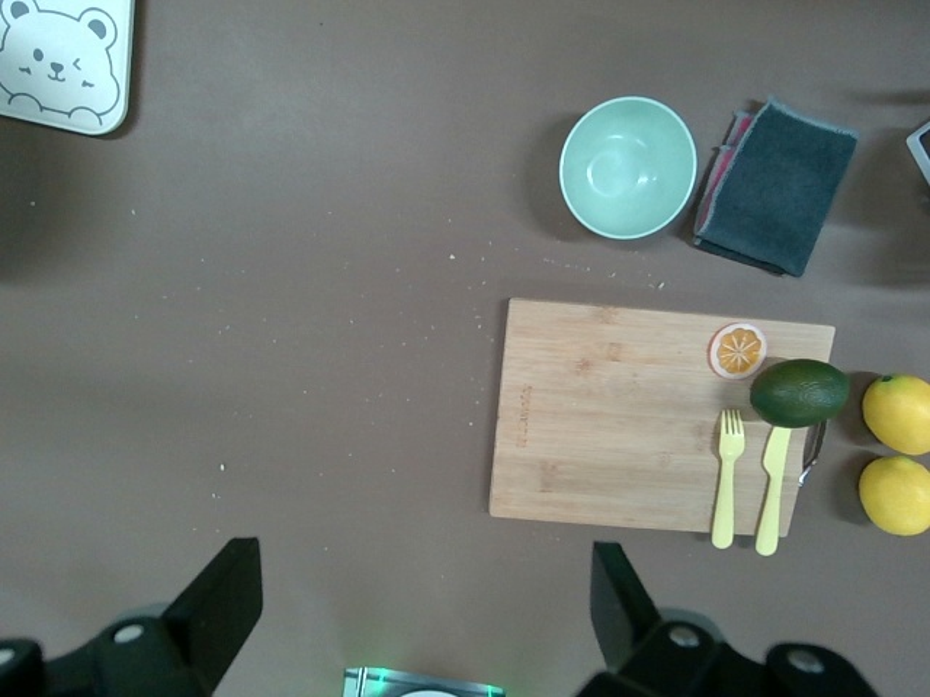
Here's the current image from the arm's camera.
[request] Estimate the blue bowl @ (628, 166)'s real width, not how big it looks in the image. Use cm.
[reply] 11.7 cm
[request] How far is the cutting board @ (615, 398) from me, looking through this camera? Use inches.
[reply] 22.6 in
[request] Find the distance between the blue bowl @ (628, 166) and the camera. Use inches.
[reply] 20.6 in
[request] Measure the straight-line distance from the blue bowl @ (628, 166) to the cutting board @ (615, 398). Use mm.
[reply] 227 mm
